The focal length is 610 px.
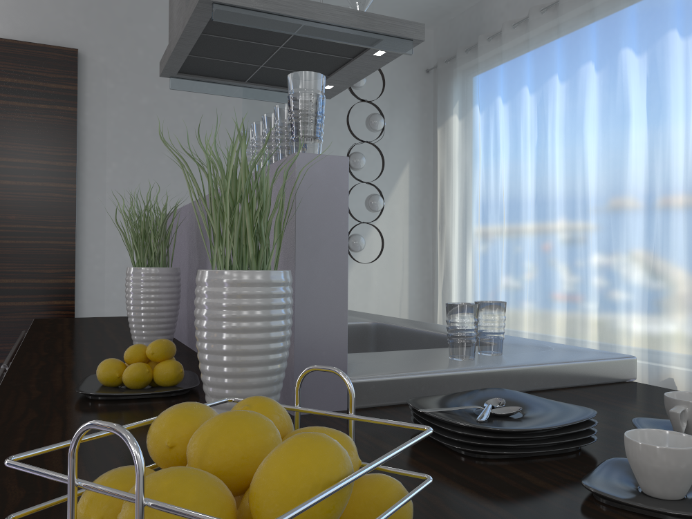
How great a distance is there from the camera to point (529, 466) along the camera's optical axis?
78cm

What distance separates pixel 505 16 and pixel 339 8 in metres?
3.35

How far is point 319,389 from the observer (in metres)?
1.06

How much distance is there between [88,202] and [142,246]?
2.67 meters

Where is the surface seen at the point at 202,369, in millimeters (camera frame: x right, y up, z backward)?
(-211, -162, -904)

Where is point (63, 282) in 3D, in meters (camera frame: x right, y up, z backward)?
(-1.81, -0.15, -3.92)

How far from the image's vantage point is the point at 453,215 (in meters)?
5.76

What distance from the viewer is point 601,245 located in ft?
13.4

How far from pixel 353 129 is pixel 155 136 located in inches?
84.3

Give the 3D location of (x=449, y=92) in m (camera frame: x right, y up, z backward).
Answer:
(0.98, 1.58, -5.83)

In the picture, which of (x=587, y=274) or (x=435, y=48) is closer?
(x=587, y=274)

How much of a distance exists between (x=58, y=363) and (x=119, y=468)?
4.37ft

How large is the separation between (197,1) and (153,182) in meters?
2.23

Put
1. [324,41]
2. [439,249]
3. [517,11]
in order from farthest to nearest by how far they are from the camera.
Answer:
[439,249] → [517,11] → [324,41]

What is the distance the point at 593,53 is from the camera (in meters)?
4.24

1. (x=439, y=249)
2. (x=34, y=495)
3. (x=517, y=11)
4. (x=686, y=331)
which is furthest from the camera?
(x=439, y=249)

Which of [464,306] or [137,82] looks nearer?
[464,306]

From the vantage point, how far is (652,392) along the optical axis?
124 cm

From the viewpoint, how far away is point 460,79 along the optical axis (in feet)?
18.3

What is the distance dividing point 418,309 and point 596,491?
5482 mm

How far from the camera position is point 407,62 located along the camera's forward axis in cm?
607

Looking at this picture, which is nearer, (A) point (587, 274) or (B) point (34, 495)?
(B) point (34, 495)

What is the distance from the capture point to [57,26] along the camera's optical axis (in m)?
3.97
